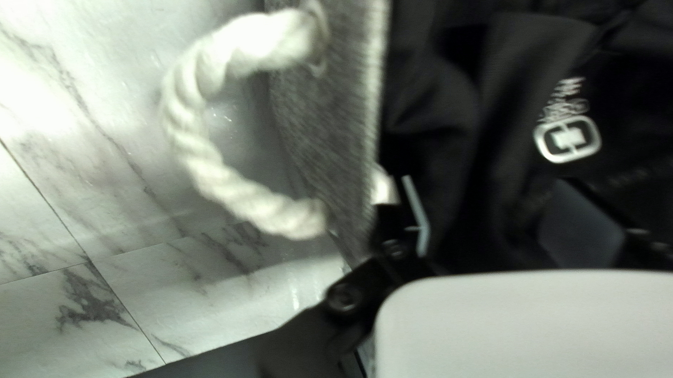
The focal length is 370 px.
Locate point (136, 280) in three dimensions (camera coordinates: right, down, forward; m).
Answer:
(-0.141, 0.067, 0.275)

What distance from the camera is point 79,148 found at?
201 mm

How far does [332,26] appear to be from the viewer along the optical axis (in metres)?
0.108

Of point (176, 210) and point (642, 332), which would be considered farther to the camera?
point (176, 210)

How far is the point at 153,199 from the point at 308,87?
15.1cm

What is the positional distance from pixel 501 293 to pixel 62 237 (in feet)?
0.840

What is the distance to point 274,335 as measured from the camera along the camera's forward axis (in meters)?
0.093

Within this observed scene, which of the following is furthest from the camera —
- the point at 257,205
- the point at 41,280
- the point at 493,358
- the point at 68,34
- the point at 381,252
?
the point at 41,280

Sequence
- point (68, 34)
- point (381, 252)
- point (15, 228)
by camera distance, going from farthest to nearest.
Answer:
point (15, 228) → point (68, 34) → point (381, 252)

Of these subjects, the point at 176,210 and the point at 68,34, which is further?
the point at 176,210

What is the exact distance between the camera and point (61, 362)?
30.4 centimetres

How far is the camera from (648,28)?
0.601ft

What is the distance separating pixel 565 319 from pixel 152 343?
1.125 ft

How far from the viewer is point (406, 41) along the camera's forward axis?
0.149 meters

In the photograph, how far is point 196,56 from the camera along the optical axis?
0.404ft

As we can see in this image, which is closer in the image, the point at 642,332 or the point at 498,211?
the point at 642,332

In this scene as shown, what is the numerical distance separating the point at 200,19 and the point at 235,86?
0.038m

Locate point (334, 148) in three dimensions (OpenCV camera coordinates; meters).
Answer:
(0.003, -0.015, 0.132)

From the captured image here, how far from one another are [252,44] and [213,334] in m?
0.304

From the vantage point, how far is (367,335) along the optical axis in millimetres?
102

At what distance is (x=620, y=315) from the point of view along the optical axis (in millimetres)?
70

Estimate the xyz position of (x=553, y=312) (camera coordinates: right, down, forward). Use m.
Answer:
(0.044, 0.023, 0.071)

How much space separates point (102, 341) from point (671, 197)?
400 mm
